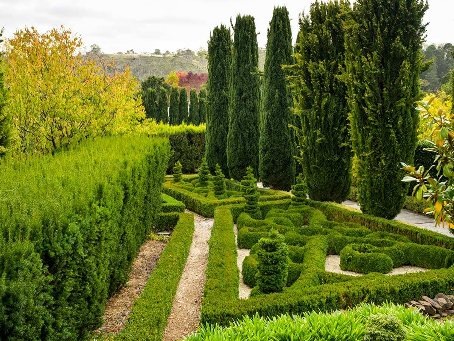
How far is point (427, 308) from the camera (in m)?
4.41
